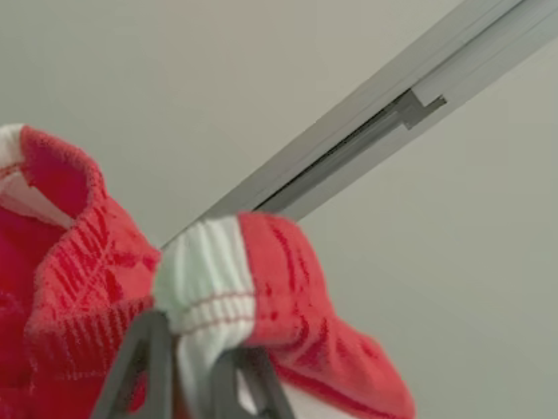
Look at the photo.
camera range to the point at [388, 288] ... 64.1 cm
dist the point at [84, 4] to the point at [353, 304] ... 36.4 cm
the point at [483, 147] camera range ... 57.2 cm
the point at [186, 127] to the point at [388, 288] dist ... 25.2 cm
